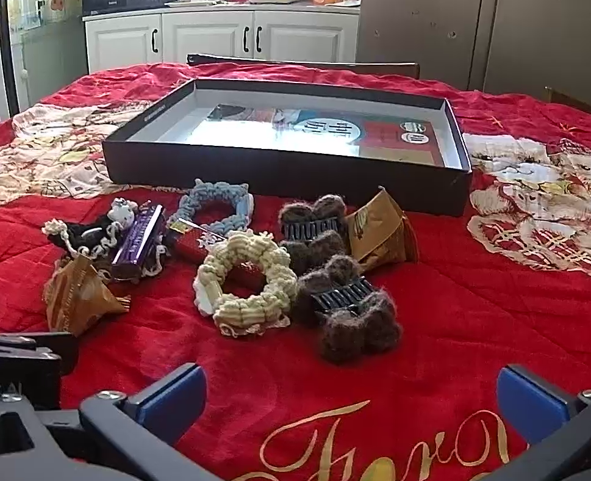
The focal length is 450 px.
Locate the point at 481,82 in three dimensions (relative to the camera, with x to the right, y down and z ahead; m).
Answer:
(0.619, -0.548, 1.390)

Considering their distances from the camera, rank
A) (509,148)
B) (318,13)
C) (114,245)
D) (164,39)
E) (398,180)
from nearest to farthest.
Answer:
(114,245), (398,180), (509,148), (318,13), (164,39)

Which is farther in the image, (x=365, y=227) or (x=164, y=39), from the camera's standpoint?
(x=164, y=39)

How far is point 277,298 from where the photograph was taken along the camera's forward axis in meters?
0.236

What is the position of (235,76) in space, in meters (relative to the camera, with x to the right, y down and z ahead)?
(-0.100, -0.261, 0.693)

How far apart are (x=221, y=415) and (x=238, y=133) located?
34.3cm

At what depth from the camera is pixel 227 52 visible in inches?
73.89

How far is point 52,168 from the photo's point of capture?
0.428 m

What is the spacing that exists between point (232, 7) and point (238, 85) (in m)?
1.477

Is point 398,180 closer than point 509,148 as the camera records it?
Yes

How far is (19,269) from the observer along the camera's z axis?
0.290 metres

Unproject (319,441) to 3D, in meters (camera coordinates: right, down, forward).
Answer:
(0.009, 0.086, 0.181)

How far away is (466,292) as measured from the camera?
0.887 ft

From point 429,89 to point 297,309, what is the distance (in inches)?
20.84

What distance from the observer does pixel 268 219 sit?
343mm

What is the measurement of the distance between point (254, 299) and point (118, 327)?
82mm

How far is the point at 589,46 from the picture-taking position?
1.217 metres

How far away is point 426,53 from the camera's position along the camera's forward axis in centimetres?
138.6

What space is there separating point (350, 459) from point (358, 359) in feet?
0.197

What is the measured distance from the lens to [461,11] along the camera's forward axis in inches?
50.51

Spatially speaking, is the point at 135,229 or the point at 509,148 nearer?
the point at 135,229

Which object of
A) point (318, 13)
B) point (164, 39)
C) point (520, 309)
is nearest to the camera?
point (520, 309)

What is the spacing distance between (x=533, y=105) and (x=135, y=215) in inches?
24.51
